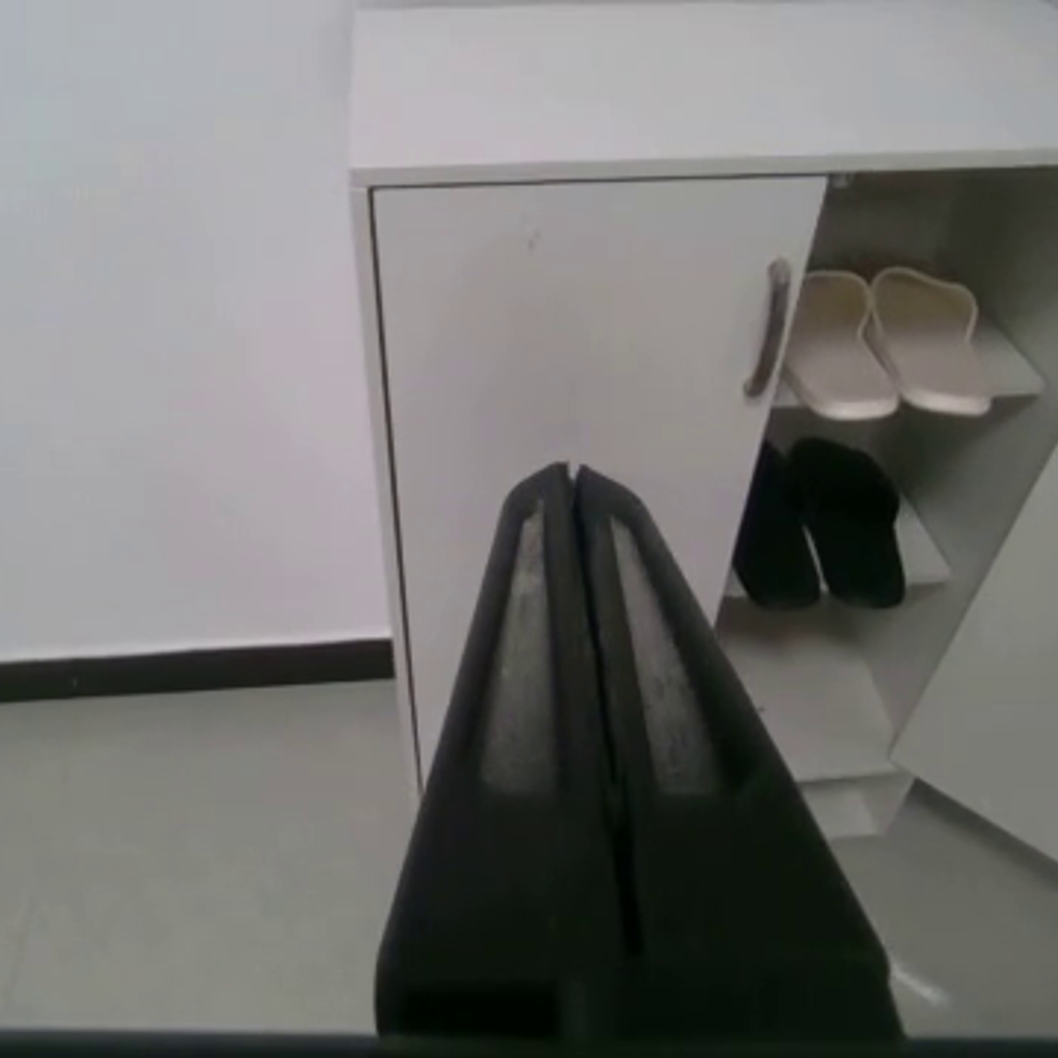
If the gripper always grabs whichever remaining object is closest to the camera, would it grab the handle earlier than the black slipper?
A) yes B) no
A)
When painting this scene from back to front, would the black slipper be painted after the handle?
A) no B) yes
A)
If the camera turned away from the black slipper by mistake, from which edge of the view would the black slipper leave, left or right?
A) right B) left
A)
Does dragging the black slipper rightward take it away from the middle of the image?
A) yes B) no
A)
